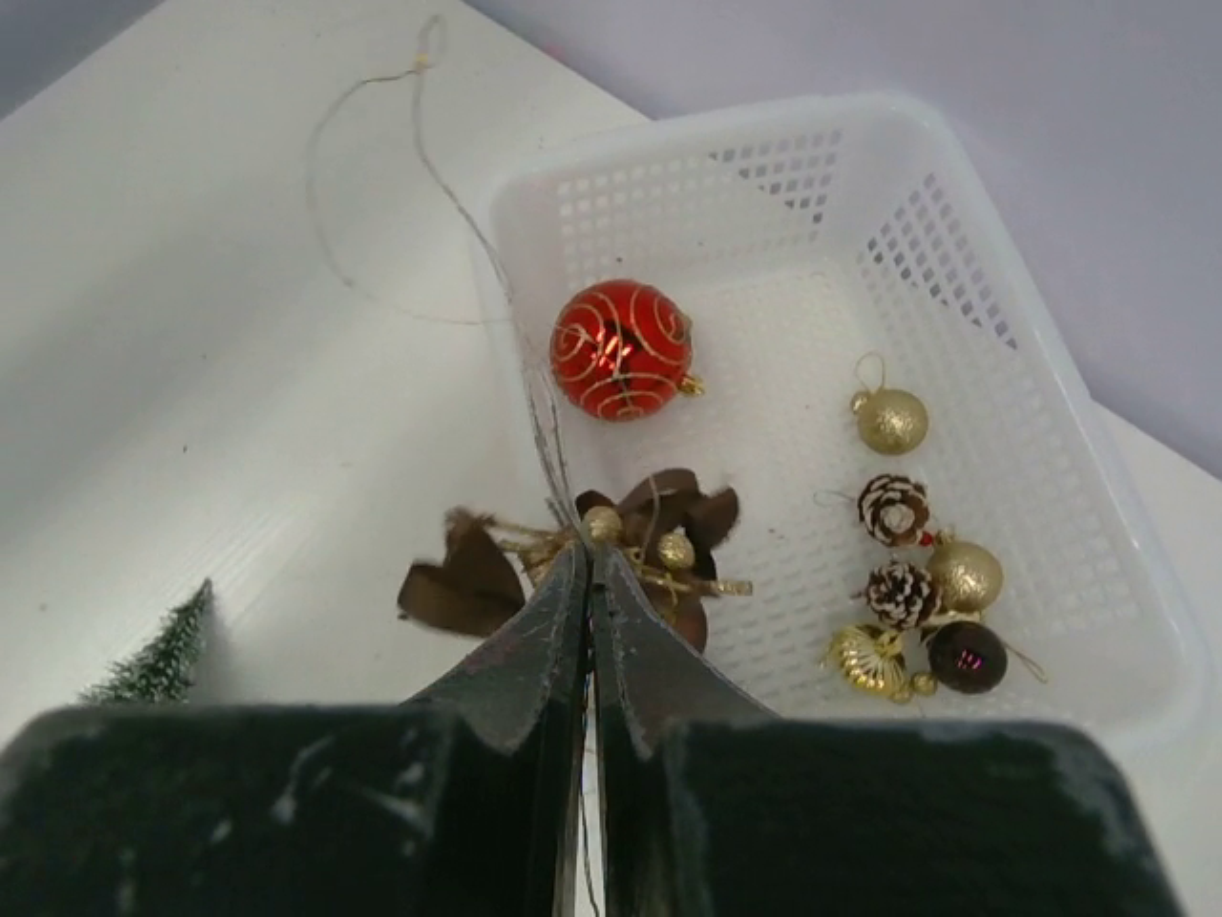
Which is the more compact object in reality, the red bauble or the pine cone?
the pine cone

Is the gripper opening of 60 millimeters wide enough to fit around the gold ball?
yes

Which side of the image would the gold ball move toward on its way to the red bauble, the left or the right?
left

Versus the red bauble, is the pine cone further right or further left in the image?
right

